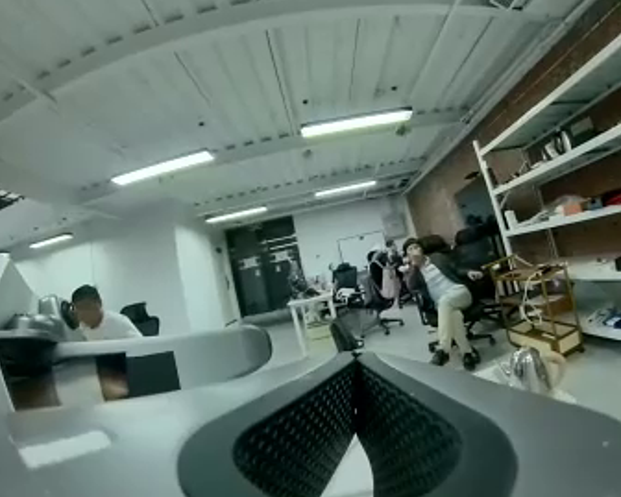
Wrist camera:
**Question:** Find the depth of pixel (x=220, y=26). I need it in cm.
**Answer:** 142.6

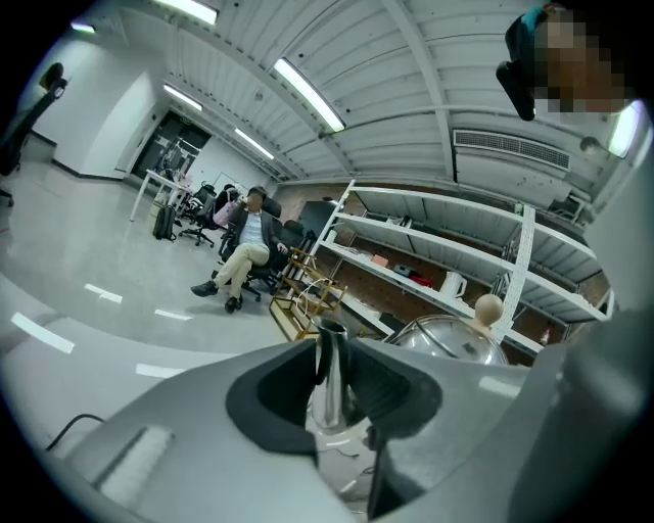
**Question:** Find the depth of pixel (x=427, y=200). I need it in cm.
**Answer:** 129.0

